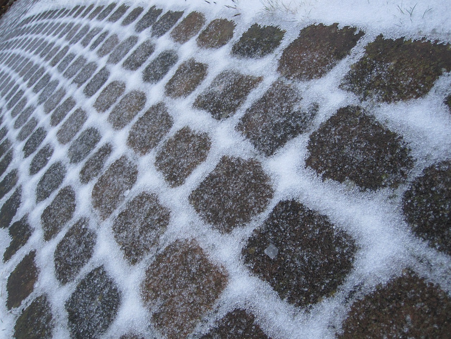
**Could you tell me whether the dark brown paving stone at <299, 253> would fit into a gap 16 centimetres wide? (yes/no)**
yes

